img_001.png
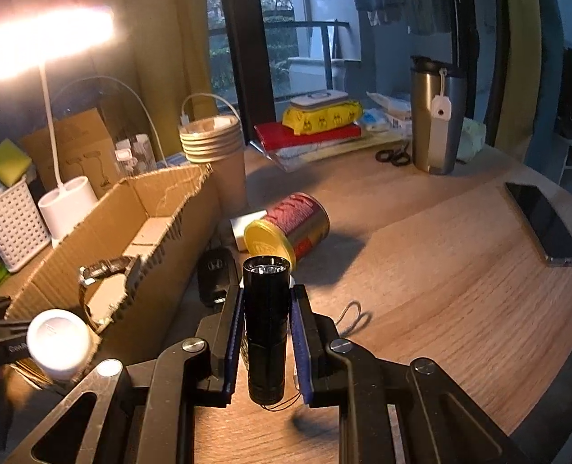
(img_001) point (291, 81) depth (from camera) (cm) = 246.2
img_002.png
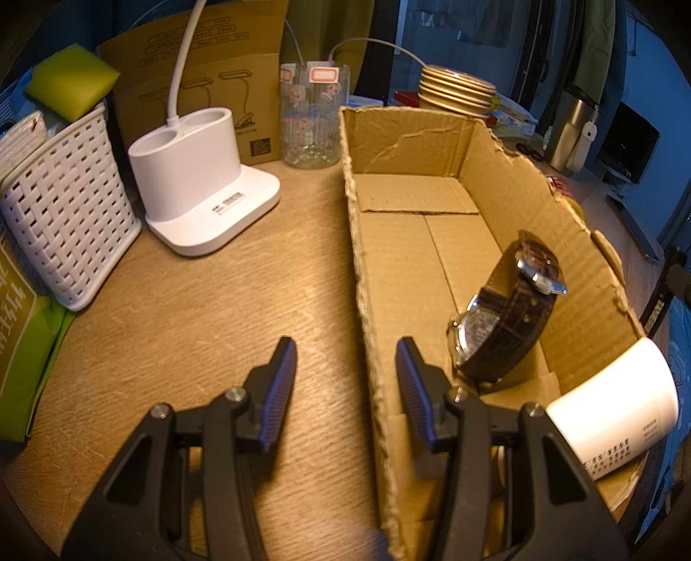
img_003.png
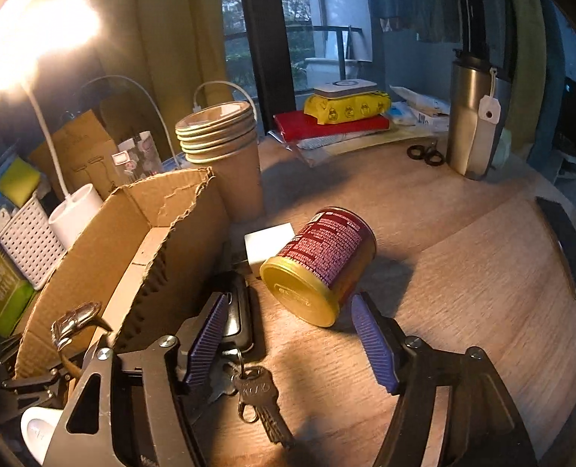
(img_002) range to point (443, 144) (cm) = 20.1
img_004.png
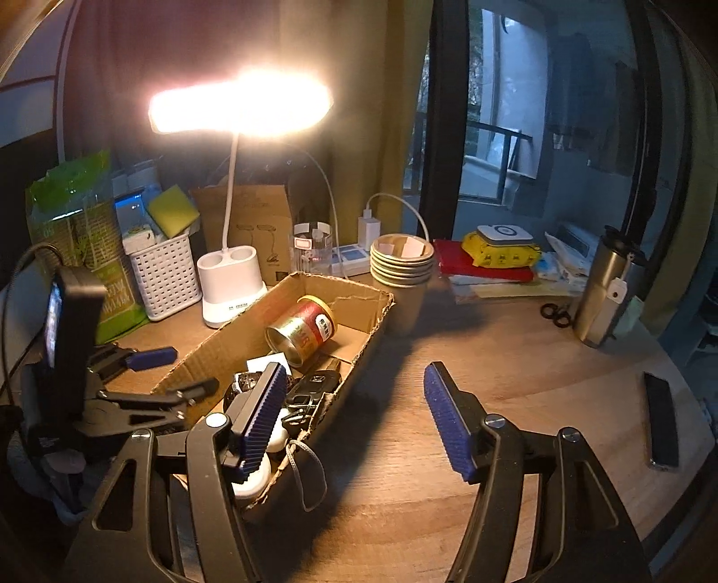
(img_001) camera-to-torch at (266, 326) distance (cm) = 10.8
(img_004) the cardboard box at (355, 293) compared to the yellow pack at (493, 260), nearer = cardboard box
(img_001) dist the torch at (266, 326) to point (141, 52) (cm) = 49.0
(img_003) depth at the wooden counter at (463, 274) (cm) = 15.4
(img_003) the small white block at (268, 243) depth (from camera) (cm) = 18.4
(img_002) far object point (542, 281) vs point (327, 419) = point (327, 419)
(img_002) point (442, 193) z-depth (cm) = 21.1
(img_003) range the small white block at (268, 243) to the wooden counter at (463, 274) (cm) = 16.9
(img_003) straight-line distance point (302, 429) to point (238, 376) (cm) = 5.3
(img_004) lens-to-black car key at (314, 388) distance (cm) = 21.8
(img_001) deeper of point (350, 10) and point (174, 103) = point (350, 10)
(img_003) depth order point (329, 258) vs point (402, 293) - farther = point (402, 293)
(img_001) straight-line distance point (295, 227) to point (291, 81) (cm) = 267.6
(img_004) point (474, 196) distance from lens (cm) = 211.2
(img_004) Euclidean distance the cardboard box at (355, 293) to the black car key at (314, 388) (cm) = 13.4
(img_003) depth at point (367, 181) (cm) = 26.3
